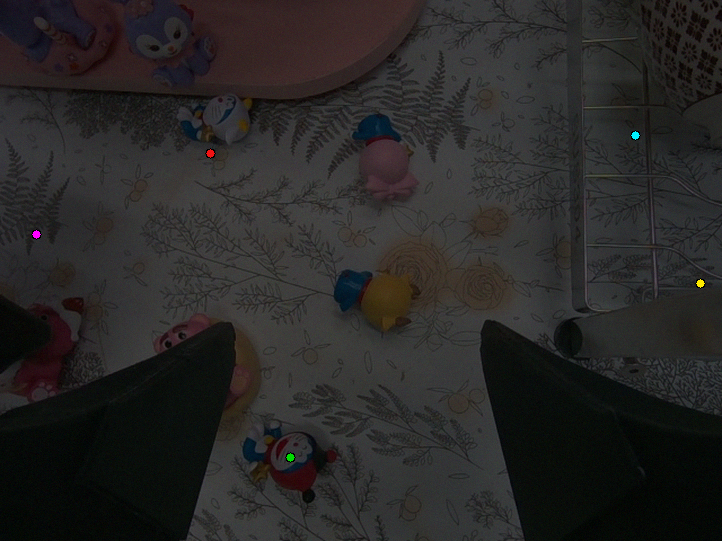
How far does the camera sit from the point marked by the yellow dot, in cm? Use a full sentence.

The camera's distance to the point marked by the yellow dot comes out to 23.8 cm.

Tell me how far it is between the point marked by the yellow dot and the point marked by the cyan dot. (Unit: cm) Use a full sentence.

Going straight from the point marked by the yellow dot to the point marked by the cyan dot covers 9.2 cm.

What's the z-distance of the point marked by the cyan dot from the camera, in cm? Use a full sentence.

From where the picture was taken, the point marked by the cyan dot is about 25.9 cm away.

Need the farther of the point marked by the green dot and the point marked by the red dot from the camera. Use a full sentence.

Between the point marked by the green dot and the point marked by the red dot, the one lying at greater depth is the point marked by the red dot.

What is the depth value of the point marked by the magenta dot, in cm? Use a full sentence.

The estimated depth of the point marked by the magenta dot from the camera is 31.0 cm.

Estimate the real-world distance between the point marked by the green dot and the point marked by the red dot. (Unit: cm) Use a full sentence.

The point marked by the green dot and the point marked by the red dot are 20.2 cm apart.

